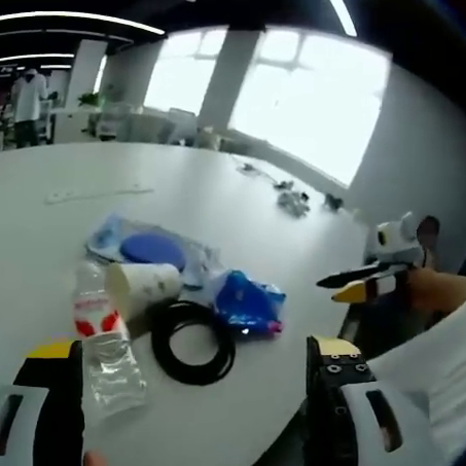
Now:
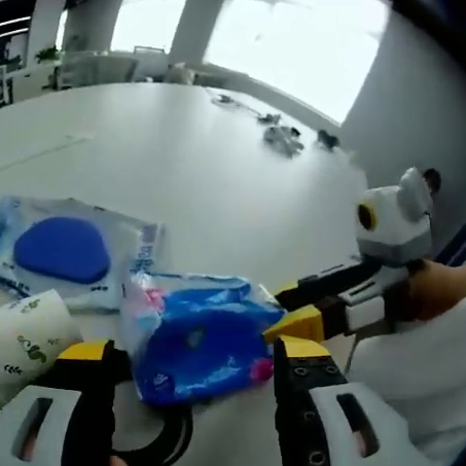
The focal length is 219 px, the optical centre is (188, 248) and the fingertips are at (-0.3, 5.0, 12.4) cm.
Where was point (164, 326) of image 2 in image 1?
[228, 283]
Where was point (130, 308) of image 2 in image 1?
[209, 279]
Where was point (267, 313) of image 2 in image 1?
[278, 295]
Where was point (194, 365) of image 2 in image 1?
[240, 311]
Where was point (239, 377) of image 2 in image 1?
[262, 324]
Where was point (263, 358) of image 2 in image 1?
[275, 322]
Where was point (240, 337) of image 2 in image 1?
[262, 305]
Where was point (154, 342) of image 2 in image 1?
[223, 291]
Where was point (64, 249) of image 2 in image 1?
[157, 251]
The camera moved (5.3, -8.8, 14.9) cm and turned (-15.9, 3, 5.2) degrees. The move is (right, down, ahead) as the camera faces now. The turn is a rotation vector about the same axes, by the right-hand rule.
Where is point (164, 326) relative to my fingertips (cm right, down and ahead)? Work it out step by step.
Match in image 1: (228, 283)
Lens distortion: small
Corrected for the turn = (228, 283) rotated by (15.9, -3, -5.2) degrees = (216, 219)
Shift in y = 219 − 326 = -107 px
Pixels from centre = 219 − 248 = -29 px
Depth = (focal length × move down − pixels from centre × move ahead) ÷ shift = (219 × (-8.8) − (-29) × 14.9) ÷ (-107) = (-1927.2 − (-432.1)) ÷ (-107) = -1495.1 ÷ (-107) = 14.0 cm
Right of the camera ≈ -1.6 cm
Down from the camera ≈ 5.2 cm
Offset = (right, down, depth) − fingertips = (-1.6, 5.2, 14.0) − (-0.3, 5.0, 12.4) = (-1.3, 0.2, 1.6) cm
Between the fingers? no
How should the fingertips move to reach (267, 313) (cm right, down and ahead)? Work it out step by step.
Match in image 1: (278, 295)
Lens distortion: small
Corrected for the turn = (278, 295) rotated by (15.9, -3, -5.2) degrees = (265, 226)
Shift in y = 226 − 313 = -87 px
Pixels from centre = 226 − 248 = -22 px
Depth = (focal length × move down − pixels from centre × move ahead) ÷ shift = (219 × (-8.8) − (-22) × 14.9) ÷ (-87) = (-1927.2 − (-327.8)) ÷ (-87) = -1599.4 ÷ (-87) = 18.4 cm
Right of the camera ≈ 7.3 cm
Down from the camera ≈ 5.9 cm
Offset = (right, down, depth) − fingertips = (7.3, 5.9, 18.4) − (-0.3, 5.0, 12.4) = (7.6, 0.9, 6.0) cm
Between the fingers? no
